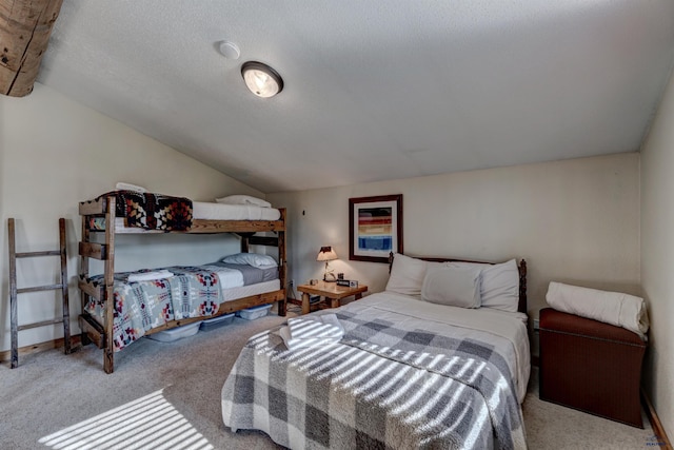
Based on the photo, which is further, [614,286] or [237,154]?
[237,154]

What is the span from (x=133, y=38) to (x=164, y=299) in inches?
87.7

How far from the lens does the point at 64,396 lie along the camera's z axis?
7.18 feet

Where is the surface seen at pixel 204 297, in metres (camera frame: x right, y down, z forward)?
(-1.42, 0.78, 3.22)

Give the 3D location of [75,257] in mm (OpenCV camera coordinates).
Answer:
(-2823, 352, 3242)

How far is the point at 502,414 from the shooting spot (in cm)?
135

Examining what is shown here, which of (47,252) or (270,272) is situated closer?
(47,252)

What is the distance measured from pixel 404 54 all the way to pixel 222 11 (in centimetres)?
110

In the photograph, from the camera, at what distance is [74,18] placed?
2.09 metres

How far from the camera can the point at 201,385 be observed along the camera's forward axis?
2352 millimetres

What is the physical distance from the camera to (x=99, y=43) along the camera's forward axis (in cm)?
226

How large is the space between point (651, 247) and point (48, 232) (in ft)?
16.7

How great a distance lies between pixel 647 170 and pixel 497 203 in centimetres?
103

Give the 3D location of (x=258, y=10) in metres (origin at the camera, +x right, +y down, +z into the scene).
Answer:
(-0.44, -1.21, 1.69)

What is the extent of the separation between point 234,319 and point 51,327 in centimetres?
181

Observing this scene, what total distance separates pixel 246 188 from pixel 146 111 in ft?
6.47

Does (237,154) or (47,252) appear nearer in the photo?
(47,252)

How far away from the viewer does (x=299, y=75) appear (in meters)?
2.15

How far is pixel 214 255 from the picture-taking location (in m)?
4.52

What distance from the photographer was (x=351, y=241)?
157 inches

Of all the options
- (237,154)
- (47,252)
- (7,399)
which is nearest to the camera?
(7,399)

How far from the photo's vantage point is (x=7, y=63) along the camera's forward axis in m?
2.25

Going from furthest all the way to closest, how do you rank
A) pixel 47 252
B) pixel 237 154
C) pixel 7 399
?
pixel 237 154 > pixel 47 252 > pixel 7 399
